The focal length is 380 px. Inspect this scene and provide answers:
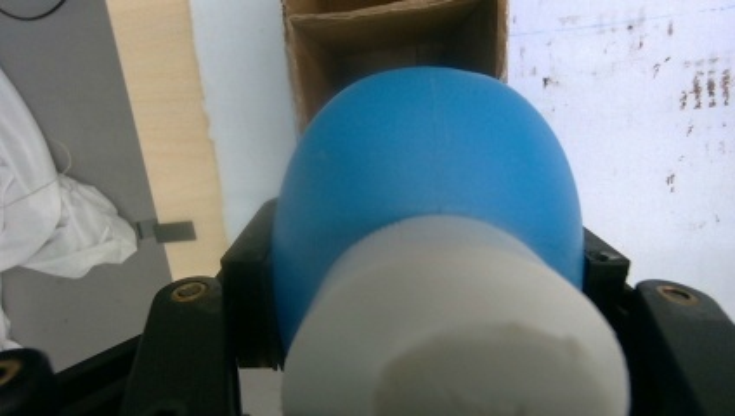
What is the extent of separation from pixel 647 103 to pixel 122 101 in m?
1.16

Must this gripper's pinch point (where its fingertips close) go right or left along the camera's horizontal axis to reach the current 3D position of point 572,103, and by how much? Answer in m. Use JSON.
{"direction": "right", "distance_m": 0.168}

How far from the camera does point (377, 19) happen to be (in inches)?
7.08

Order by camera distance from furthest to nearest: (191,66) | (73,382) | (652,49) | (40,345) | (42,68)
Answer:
1. (40,345)
2. (42,68)
3. (191,66)
4. (652,49)
5. (73,382)

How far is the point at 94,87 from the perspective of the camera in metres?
1.01

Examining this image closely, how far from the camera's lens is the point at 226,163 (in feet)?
1.20

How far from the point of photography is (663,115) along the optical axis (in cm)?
32.2

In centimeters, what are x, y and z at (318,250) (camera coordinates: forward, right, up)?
(8.3, -1.1, -0.9)

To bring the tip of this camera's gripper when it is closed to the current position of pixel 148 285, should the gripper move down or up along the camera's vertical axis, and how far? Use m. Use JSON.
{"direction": "down", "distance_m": 0.228}

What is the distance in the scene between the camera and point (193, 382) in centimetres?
6.1

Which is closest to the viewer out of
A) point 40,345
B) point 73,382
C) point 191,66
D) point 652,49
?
point 73,382

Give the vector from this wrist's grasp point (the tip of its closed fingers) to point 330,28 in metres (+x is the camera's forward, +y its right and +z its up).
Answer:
(0.074, -0.028, 0.097)

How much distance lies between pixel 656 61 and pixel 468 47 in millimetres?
202

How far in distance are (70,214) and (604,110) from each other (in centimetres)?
128.7

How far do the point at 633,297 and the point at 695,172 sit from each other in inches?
13.50

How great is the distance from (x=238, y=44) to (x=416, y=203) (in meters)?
0.32

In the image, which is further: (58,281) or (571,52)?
(58,281)

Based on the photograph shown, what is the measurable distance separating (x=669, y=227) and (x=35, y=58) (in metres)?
1.41

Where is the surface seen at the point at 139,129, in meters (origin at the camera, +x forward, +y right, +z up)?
(0.376, -0.230, 0.080)

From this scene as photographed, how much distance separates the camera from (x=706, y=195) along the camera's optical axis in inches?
13.22

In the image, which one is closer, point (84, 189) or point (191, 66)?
point (191, 66)

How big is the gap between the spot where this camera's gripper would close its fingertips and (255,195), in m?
0.28

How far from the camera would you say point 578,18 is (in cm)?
30.8

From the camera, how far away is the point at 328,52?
0.878ft

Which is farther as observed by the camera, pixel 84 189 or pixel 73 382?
pixel 84 189

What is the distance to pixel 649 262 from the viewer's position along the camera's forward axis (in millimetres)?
354

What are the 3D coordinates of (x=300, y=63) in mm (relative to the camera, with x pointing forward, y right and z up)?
(183, -33, 71)
